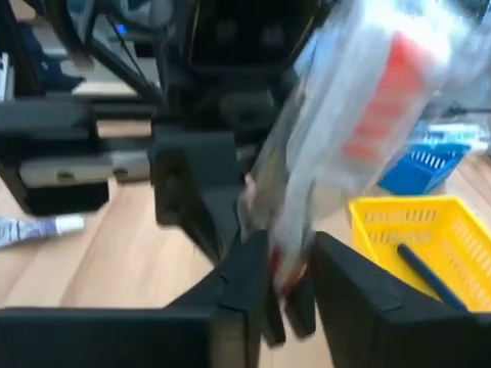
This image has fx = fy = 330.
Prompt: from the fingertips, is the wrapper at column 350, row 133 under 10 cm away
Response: yes

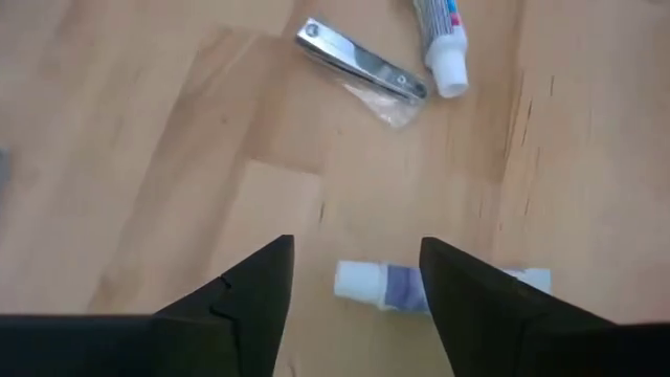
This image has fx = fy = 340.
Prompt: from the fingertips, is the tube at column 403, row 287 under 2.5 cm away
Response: no

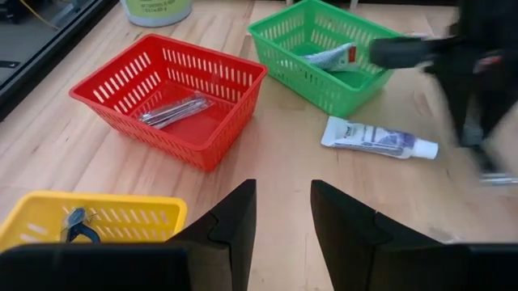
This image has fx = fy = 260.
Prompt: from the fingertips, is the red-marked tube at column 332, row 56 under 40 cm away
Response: yes

